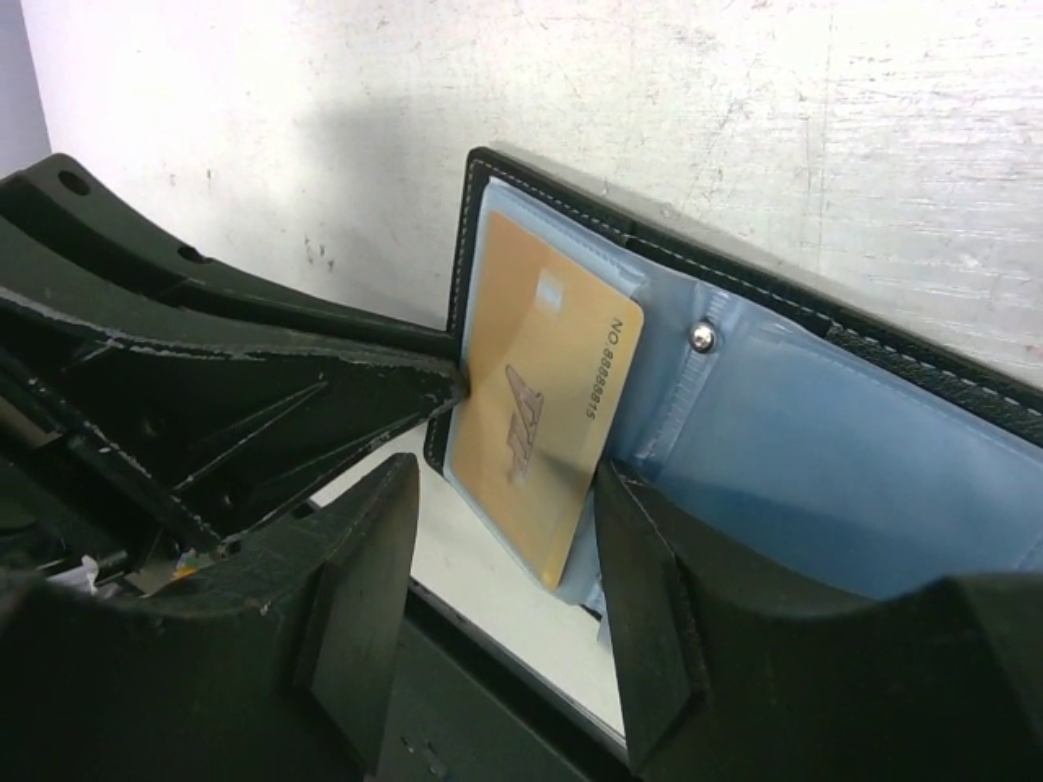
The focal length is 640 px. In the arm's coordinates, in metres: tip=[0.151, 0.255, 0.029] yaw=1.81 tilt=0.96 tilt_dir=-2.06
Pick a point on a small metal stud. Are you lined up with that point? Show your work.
Small metal stud: pixel (704, 338)
Going straight down, the gripper lands at: (545, 454)
Offset right in the image ≈ 0.038 m
Offset up in the image ≈ 0.035 m
Image right, in the arm's axes = (cos(yaw), sin(yaw)) = (cos(1.81), sin(1.81)) = (-0.237, 0.972)
Image up, in the arm's axes = (-sin(yaw), cos(yaw)) = (-0.972, -0.237)
Move = offset right × image right + offset up × image up = 0.038 × (-0.237, 0.972) + 0.035 × (-0.972, -0.237) = (-0.043, 0.029) m
Target = tip + move = (0.151, 0.255) + (-0.043, 0.029) = (0.108, 0.284) m
Length of the move = √((-0.043)² + 0.029²) = 0.052 m
Lined up (within 0.02 m)? 0.052 ≥ 0.02, so no
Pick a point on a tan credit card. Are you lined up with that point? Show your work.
Tan credit card: pixel (556, 333)
Going straight down, the gripper lands at: (545, 454)
Offset right in the image ≈ 0.004 m
Offset up in the image ≈ 0.032 m
Image right, in the arm's axes = (cos(yaw), sin(yaw)) = (cos(1.81), sin(1.81)) = (-0.237, 0.972)
Image up, in the arm's axes = (-sin(yaw), cos(yaw)) = (-0.972, -0.237)
Move = offset right × image right + offset up × image up = 0.004 × (-0.237, 0.972) + 0.032 × (-0.972, -0.237) = (-0.032, -0.004) m
Target = tip + move = (0.151, 0.255) + (-0.032, -0.004) = (0.119, 0.251) m
Length of the move = √((-0.032)² + (-0.004)²) = 0.032 m
Lined up (within 0.02 m)? 0.032 ≥ 0.02, so no
